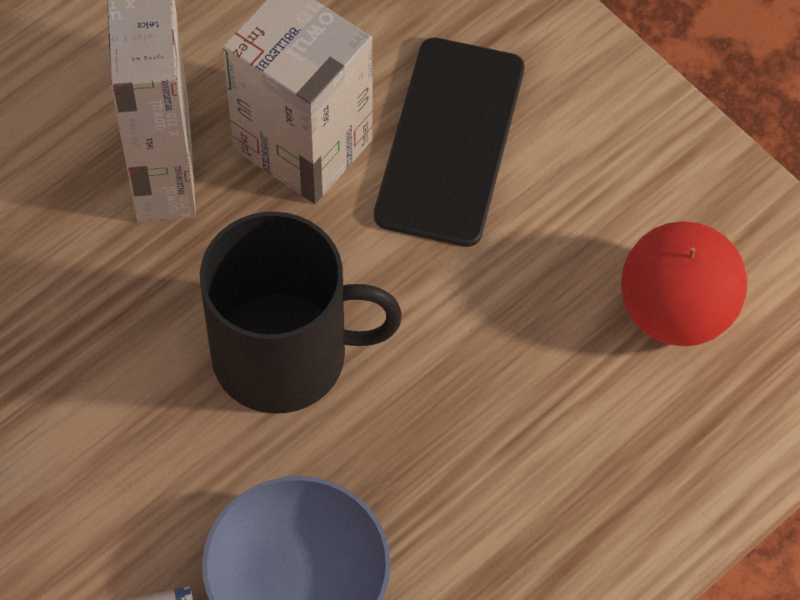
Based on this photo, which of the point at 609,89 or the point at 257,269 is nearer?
the point at 257,269

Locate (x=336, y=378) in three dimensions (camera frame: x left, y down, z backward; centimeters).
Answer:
(4.2, 5.1, -148.5)

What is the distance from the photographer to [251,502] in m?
1.43

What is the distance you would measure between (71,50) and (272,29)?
210 mm

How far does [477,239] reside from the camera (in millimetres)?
1530

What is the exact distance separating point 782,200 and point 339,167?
303 mm

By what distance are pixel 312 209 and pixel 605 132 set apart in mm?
212

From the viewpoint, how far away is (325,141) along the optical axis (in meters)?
1.49

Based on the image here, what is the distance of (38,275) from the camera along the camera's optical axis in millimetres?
1521

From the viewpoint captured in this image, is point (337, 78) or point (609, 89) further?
point (609, 89)

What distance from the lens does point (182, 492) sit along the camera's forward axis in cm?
145.2

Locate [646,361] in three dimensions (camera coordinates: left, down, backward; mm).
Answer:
(-162, 40, -1498)

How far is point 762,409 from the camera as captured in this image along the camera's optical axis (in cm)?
148.3

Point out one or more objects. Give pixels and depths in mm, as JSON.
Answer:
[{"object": "phone", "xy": [449, 142], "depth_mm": 1562}, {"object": "mug", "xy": [277, 297], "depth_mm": 1511}]

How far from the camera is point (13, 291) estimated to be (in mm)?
1516

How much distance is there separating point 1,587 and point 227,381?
19.3 cm

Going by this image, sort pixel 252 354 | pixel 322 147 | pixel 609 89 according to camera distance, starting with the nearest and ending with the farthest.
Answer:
pixel 252 354, pixel 322 147, pixel 609 89

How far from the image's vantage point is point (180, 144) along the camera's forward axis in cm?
145.4
